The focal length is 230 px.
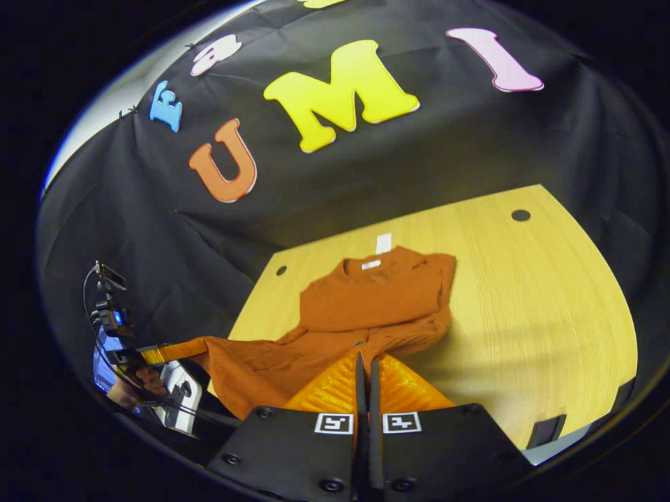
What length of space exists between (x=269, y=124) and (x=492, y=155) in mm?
660

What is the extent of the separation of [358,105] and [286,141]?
9.61 inches

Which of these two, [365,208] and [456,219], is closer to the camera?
[456,219]

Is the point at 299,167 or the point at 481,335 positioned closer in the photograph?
the point at 481,335

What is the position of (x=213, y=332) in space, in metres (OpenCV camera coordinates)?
(-0.695, 0.498, 1.047)

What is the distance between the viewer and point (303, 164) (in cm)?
64.5

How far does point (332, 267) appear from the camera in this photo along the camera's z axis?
72.5 centimetres

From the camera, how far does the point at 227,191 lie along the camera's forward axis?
77.5 cm

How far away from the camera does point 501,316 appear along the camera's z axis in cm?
30.7

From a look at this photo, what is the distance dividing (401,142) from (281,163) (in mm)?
372

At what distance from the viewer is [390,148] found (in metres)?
0.546

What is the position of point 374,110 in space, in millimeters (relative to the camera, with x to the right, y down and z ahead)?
(86, -417, 470)

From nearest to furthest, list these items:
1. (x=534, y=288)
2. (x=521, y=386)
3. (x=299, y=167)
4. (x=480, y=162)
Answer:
(x=521, y=386)
(x=534, y=288)
(x=480, y=162)
(x=299, y=167)

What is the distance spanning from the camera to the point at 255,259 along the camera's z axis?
107.8 cm

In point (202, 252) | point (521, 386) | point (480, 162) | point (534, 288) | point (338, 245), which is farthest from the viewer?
point (202, 252)

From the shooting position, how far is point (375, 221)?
767 mm

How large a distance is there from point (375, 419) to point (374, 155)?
64.4 cm

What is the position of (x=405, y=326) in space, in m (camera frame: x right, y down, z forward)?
(0.135, 0.171, 0.405)

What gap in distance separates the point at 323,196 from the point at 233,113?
46.4 cm

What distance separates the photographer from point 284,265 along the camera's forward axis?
921mm

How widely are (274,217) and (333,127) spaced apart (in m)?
0.443

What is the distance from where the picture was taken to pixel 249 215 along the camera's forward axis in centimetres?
85.4

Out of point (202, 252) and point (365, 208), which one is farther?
point (202, 252)
